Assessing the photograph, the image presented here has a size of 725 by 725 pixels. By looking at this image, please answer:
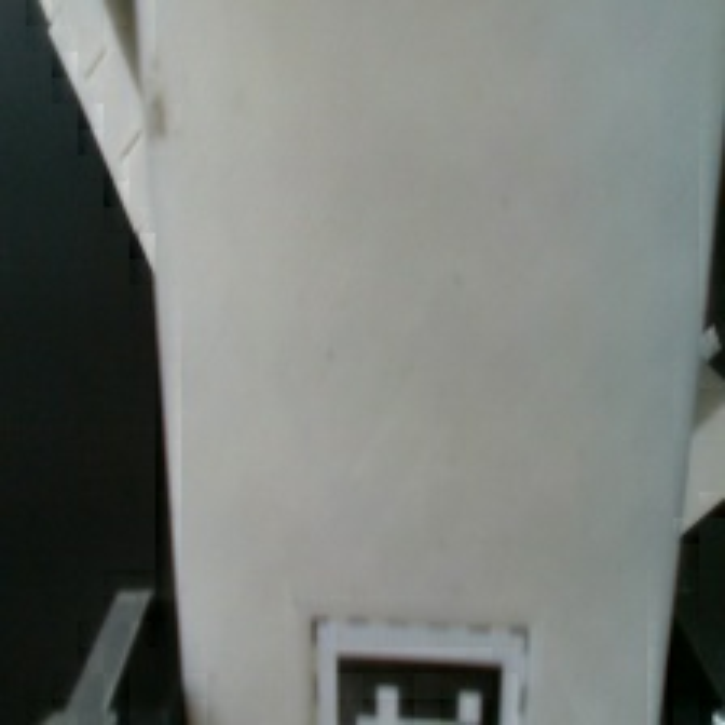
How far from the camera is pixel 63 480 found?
25.7 cm

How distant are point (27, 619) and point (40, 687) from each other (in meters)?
0.024

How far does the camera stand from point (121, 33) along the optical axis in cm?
19.2

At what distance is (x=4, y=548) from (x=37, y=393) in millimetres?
57

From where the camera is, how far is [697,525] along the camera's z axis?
232mm

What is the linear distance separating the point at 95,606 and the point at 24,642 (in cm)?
4.6

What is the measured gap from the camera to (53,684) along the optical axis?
27.9cm

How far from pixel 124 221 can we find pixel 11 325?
6.6 cm

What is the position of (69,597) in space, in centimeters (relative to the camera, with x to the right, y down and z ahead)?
(-15.6, 7.1, 26.8)

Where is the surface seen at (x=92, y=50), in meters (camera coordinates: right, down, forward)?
(-0.102, -0.064, 0.189)

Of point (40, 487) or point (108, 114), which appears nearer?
point (108, 114)

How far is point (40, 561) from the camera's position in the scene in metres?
0.266

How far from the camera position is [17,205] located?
0.763ft

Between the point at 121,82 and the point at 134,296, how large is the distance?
0.064 metres

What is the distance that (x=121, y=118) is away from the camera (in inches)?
7.54

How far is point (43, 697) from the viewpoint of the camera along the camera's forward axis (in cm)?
28.0

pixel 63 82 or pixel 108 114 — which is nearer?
pixel 108 114

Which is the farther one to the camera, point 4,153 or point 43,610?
point 43,610

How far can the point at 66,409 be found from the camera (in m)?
0.250

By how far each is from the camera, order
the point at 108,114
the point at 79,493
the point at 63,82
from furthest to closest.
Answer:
the point at 79,493 > the point at 63,82 > the point at 108,114

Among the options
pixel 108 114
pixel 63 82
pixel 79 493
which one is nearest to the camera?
pixel 108 114

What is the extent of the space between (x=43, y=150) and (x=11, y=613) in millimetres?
144

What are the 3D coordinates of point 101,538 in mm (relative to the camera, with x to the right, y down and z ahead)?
(-135, 52, 260)
